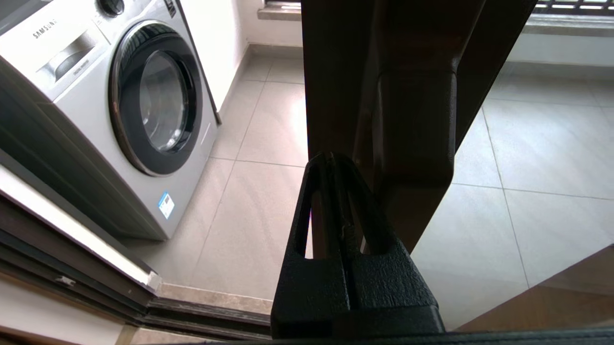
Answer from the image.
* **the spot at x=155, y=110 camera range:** 102 cm
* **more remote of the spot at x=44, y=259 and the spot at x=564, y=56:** the spot at x=564, y=56
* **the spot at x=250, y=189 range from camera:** 137 cm
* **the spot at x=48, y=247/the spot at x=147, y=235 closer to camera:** the spot at x=48, y=247
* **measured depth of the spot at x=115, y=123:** 83 cm
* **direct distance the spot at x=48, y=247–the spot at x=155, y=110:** 51 cm
